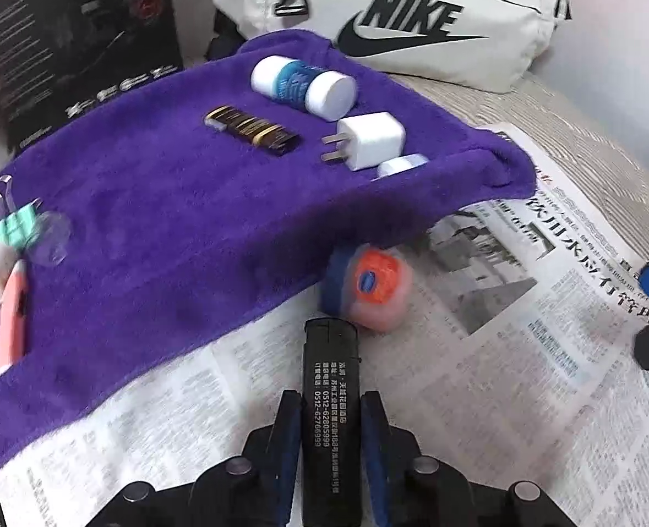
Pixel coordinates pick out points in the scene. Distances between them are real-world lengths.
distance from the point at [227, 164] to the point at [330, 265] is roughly 11.0 centimetres
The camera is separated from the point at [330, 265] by 13.2 centimetres.
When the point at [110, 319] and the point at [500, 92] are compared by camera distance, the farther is the point at [500, 92].
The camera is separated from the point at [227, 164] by 19.8 centimetres.
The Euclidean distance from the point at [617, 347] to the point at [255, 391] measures 19.0 centimetres.
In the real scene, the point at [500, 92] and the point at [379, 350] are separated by 34.2 centimetres, point to point.
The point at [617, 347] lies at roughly 13.0 centimetres from the camera.
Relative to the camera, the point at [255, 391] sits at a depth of 12.4 centimetres.
